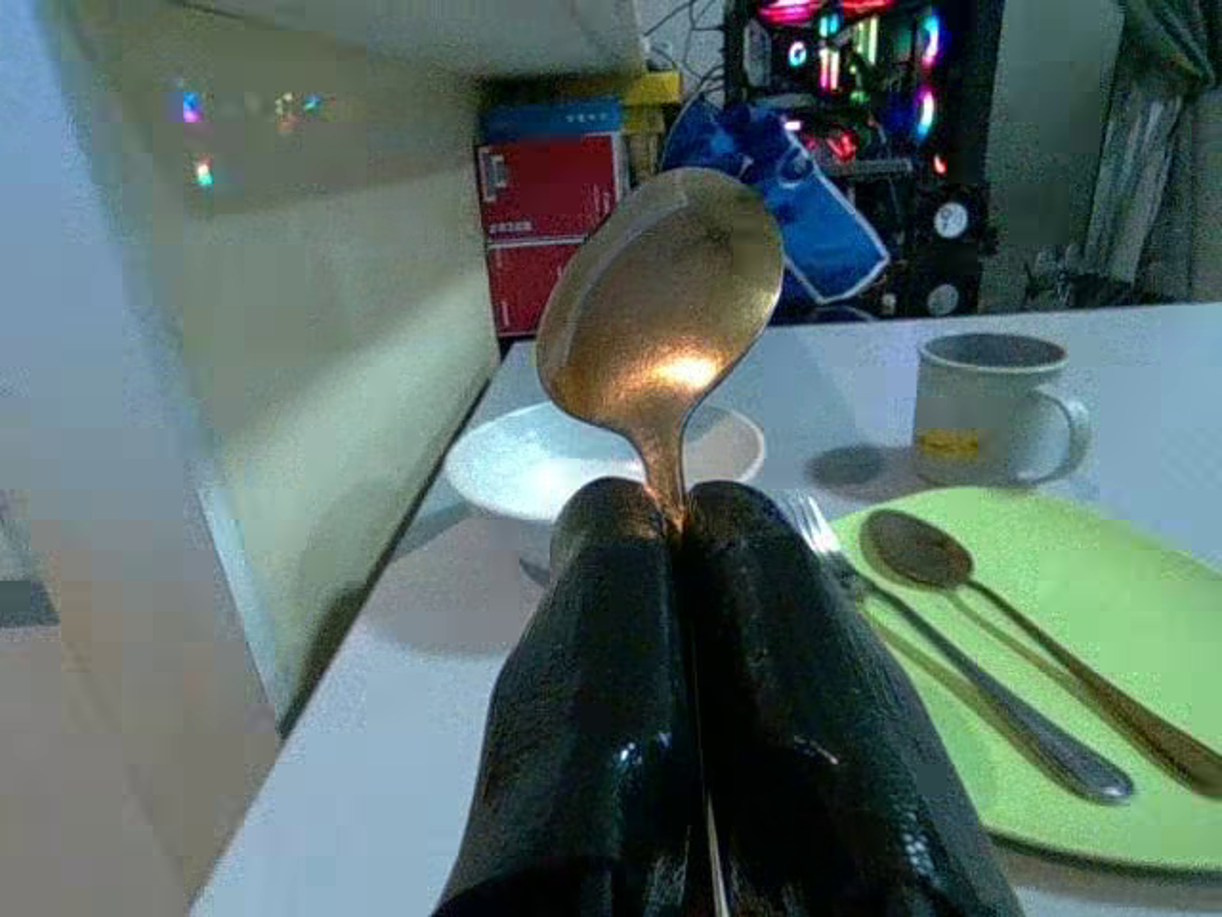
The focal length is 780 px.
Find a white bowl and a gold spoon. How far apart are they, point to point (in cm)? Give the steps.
White bowl: pixel (575, 453), depth ≈ 43.2 cm
Gold spoon: pixel (657, 316), depth ≈ 12.1 cm
Offset across the image ≈ 3.5 cm
Depth offset = 43.2 - 12.1 = 31.1 cm
Straight-line distance = √(offset across the image² + depth offset²) = √(3.5² + 31.1²) = 31.3 cm
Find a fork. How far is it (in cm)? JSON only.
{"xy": [957, 650], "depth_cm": 30.9}
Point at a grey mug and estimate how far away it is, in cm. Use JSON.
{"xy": [991, 407], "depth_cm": 42.4}
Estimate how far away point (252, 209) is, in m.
0.355
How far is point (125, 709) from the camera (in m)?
0.377
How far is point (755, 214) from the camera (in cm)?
12.5
